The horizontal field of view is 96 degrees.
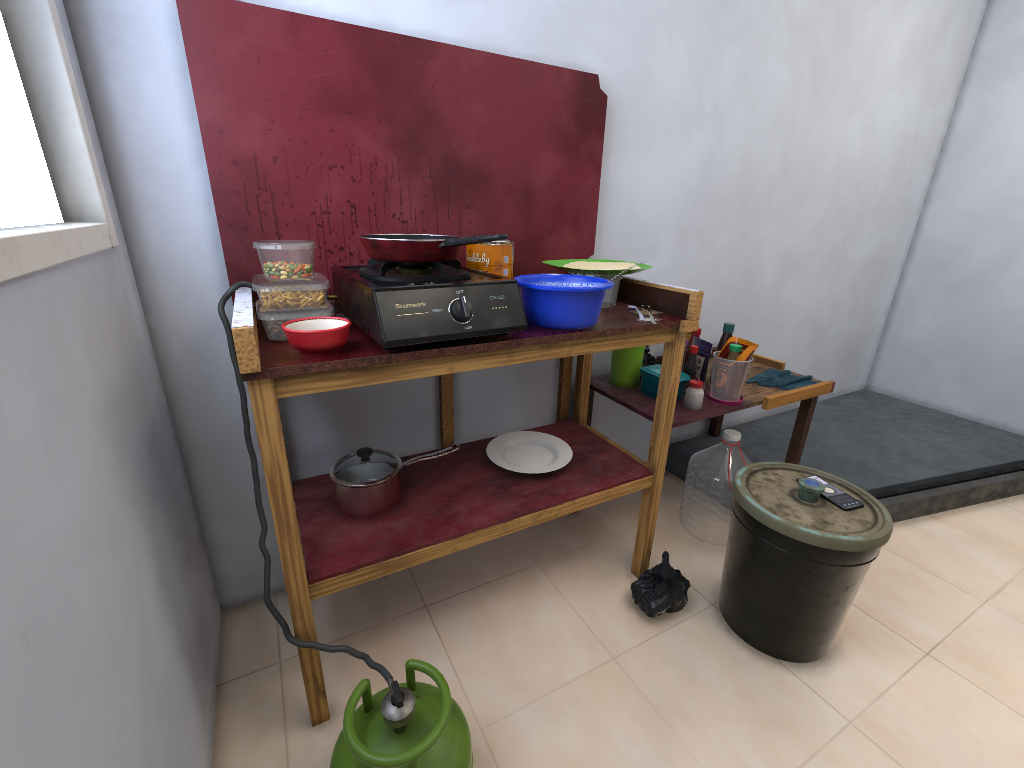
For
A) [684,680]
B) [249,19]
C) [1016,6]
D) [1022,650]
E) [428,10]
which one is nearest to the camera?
[249,19]

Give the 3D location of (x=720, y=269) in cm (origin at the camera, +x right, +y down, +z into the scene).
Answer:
(87.7, -48.2, 192.2)

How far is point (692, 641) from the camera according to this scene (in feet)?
4.282

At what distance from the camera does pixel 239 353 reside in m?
0.719

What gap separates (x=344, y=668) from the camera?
1201 mm

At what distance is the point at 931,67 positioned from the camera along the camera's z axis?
2.173 metres

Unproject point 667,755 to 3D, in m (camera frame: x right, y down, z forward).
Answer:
(0.350, 0.835, 1.027)

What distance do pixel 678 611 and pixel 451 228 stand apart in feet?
4.362

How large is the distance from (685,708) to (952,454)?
1947 mm

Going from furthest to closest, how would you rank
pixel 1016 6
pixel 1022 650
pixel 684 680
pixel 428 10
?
1. pixel 1016 6
2. pixel 1022 650
3. pixel 684 680
4. pixel 428 10

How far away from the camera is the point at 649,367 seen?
5.230 feet

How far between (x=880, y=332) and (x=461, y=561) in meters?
2.863

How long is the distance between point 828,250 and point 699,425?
1080 millimetres

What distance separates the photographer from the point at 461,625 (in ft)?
4.380

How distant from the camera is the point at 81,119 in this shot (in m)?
0.808

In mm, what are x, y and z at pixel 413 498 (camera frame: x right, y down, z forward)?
(-263, 306, 1219)

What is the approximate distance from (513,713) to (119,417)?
105.1 cm

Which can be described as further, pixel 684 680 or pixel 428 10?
pixel 684 680

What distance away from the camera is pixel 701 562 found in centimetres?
160.5

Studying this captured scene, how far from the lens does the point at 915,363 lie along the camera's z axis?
2.674 m

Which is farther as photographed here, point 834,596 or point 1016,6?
point 1016,6

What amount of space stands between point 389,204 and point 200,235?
0.438m
